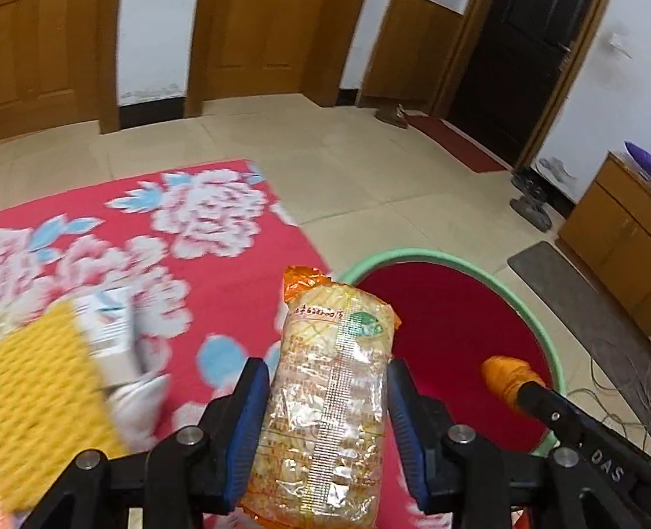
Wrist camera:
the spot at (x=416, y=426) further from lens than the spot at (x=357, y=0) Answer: No
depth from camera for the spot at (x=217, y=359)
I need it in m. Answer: About 0.2 metres
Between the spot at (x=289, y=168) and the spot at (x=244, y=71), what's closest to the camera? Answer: The spot at (x=289, y=168)
